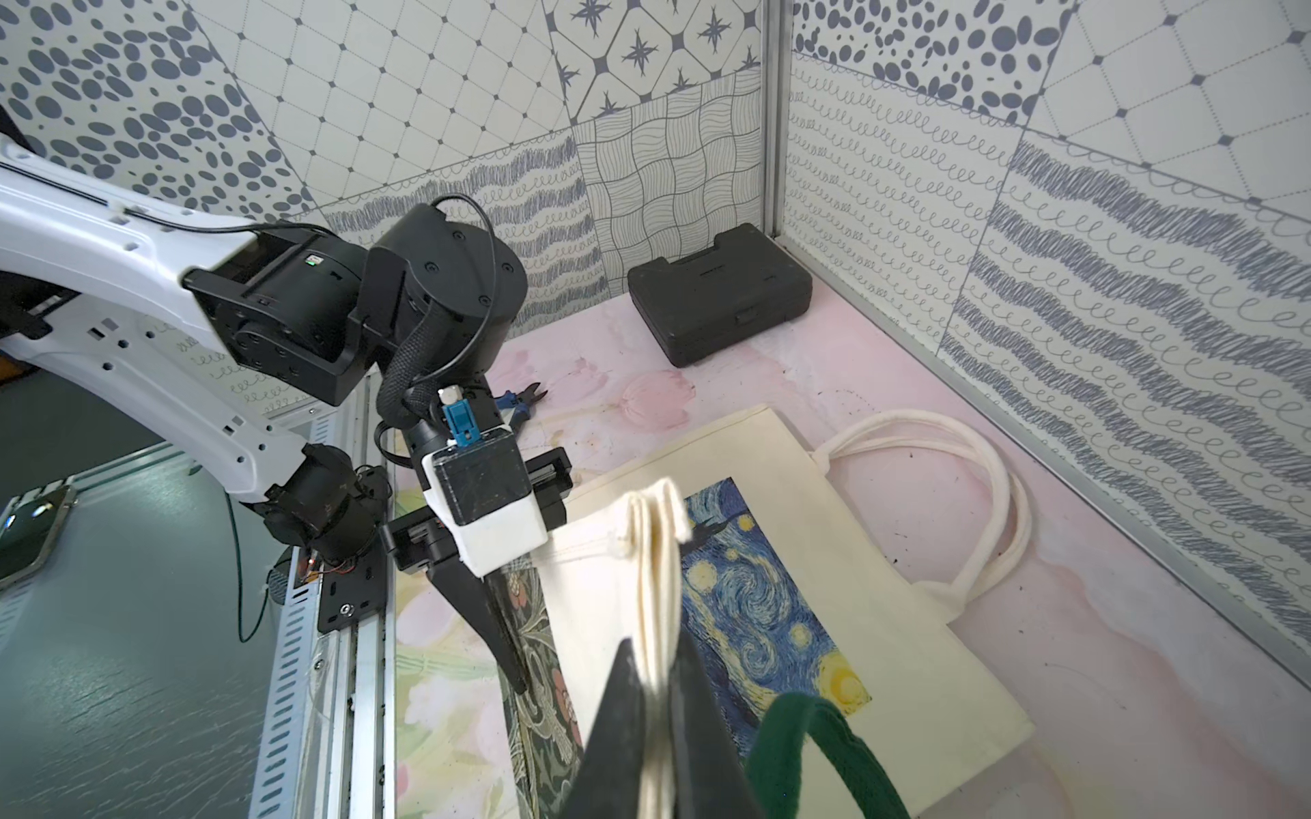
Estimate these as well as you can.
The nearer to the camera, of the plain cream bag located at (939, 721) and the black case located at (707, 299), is the plain cream bag.
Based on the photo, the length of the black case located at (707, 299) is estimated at 23.3 centimetres.
